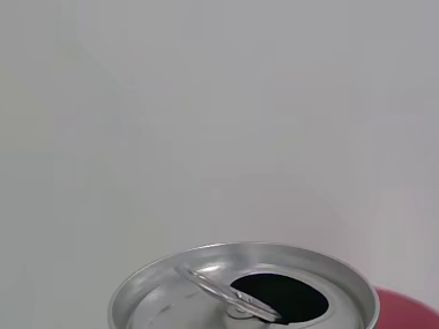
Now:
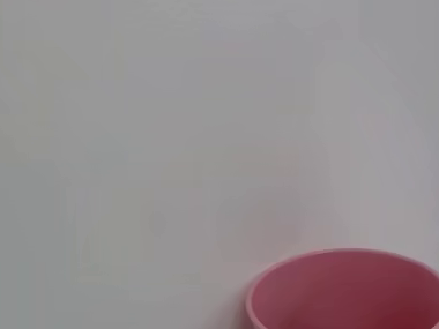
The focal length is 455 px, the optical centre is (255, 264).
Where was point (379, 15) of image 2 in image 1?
[419, 80]
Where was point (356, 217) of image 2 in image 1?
[372, 258]
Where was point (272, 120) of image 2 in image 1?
[315, 157]
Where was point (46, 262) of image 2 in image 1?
[106, 251]
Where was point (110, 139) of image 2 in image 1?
[180, 151]
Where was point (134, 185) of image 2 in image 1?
[192, 195]
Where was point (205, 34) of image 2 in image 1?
[273, 73]
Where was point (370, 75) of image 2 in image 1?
[404, 131]
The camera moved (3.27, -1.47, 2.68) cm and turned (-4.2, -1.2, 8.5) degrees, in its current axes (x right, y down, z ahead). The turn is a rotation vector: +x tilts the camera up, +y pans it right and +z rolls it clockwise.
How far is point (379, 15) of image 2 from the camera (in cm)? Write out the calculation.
In image 1: (419, 80)
Lens distortion: small
Without the rotation = (419, 80) rotated by (4.2, 1.2, -8.5) degrees = (403, 14)
Disparity in x = 403 - 379 = 24 px
Pixels from centre = 403 - 255 = 148 px
Depth = (focal length * move right - pixels from centre * move ahead) / disparity = (455 * 3.27 - 148 * 2.68) / 24 = (1487.85 - 396.64) / 24 = 1091.21 / 24 = 45.5 cm
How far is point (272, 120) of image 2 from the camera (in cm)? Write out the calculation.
In image 1: (315, 157)
Lens distortion: small
Without the rotation = (315, 157) rotated by (4.2, 1.2, -8.5) degrees = (307, 112)
Disparity in x = 307 - 272 = 35 px
Pixels from centre = 307 - 255 = 52 px
Depth = (focal length * move right - pixels from centre * move ahead) / disparity = (455 * 3.27 - 52 * 2.68) / 35 = (1487.85 - 139.36) / 35 = 1348.49 / 35 = 38.5 cm
